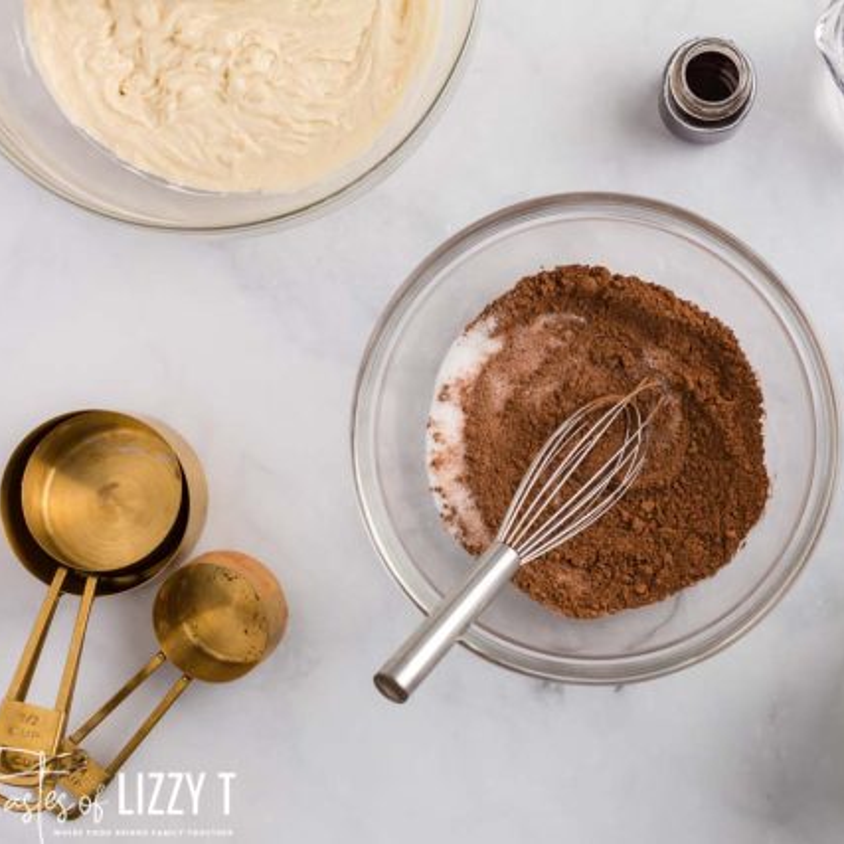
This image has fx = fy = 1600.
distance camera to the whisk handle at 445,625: 0.665 m
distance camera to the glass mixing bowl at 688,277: 0.797 m
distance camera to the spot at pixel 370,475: 0.781 m
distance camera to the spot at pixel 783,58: 0.814 m
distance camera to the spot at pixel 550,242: 0.795 m
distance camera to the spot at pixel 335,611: 0.806 m
